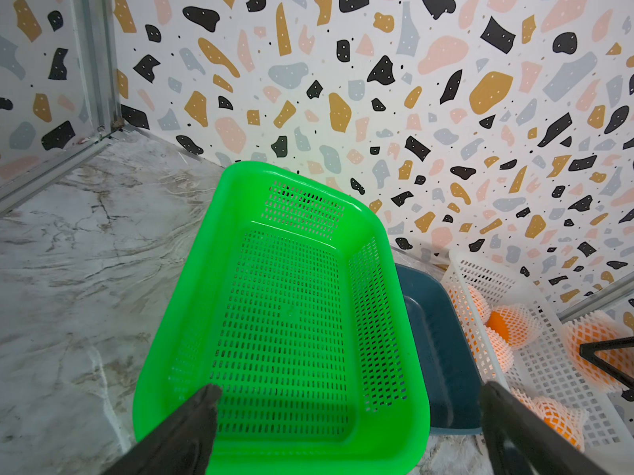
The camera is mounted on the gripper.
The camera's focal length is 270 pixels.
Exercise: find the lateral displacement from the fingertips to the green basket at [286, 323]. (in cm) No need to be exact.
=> Estimate: 8 cm left.
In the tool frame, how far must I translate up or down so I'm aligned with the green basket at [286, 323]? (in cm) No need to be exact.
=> It's 17 cm down in the gripper's frame.
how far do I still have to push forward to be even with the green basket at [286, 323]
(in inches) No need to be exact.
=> 9 in in the pointing direction.
